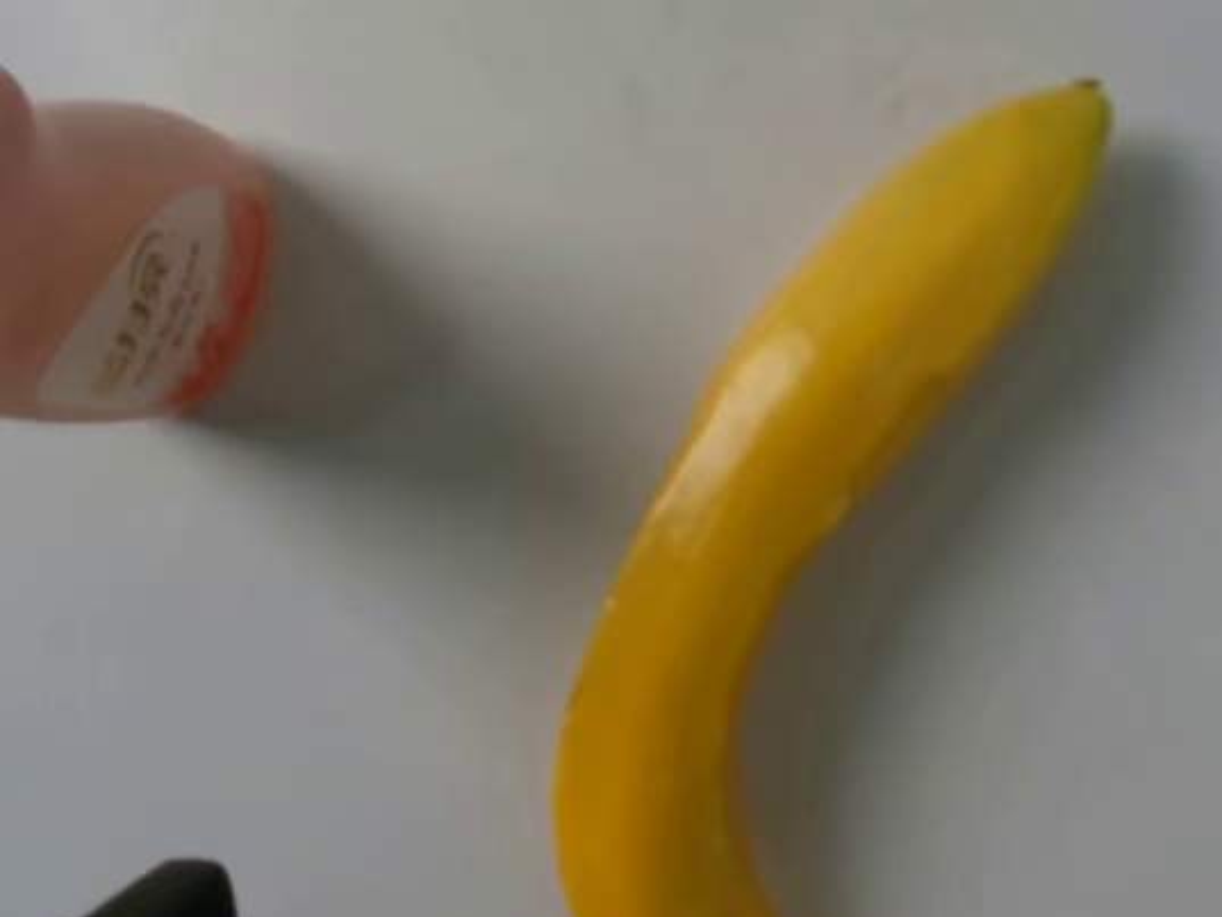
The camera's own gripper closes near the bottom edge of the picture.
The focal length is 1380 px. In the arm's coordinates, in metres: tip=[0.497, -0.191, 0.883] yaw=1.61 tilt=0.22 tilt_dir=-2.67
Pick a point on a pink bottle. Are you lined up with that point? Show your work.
Pink bottle: at (117, 265)
Where the gripper would land: (791, 576)
Gap right in the image ≈ -0.102 m
Gap up in the image ≈ 0.053 m
Image right, in the arm's axes = (cos(yaw), sin(yaw)) = (cos(1.61), sin(1.61)) = (-0.039, 0.999)
Image up, in the arm's axes = (-sin(yaw), cos(yaw)) = (-0.999, -0.039)
Move = gap right · image right + gap up · image up = -0.102 · (-0.039, 0.999) + 0.053 · (-0.999, -0.039) = (-0.049, -0.104) m
New position = tip + move = (0.497, -0.191) + (-0.049, -0.104) = (0.448, -0.295) m
Length of the move = √((-0.049)² + (-0.104)²) = 0.115 m
Lined up (within 0.02 m)? 0.115 ≥ 0.02, so no
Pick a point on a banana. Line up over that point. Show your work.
Banana: at (752, 635)
Where the gripper would land: (791, 576)
Gap right in the image ≈ -0.007 m
Gap up in the image ≈ -0.011 m
Image right, in the arm's axes = (cos(yaw), sin(yaw)) = (cos(1.61), sin(1.61)) = (-0.039, 0.999)
Image up, in the arm's axes = (-sin(yaw), cos(yaw)) = (-0.999, -0.039)
Move = gap right · image right + gap up · image up = -0.007 · (-0.039, 0.999) + (-0.011) · (-0.999, -0.039) = (0.011, -0.007) m
New position = tip + move = (0.497, -0.191) + (0.011, -0.007) = (0.508, -0.198) m
Length of the move = √(0.011² + (-0.007)²) = 0.013 m
Lined up already (within 0.02 m)? 0.013 < 0.02, so yes
